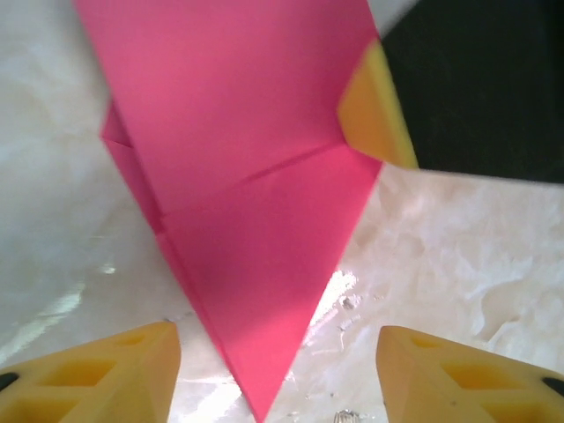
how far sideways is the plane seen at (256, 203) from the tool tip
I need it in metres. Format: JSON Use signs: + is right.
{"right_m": -0.009}
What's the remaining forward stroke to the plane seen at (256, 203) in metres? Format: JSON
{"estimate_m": 0.051}
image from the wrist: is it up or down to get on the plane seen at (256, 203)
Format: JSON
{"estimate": "up"}
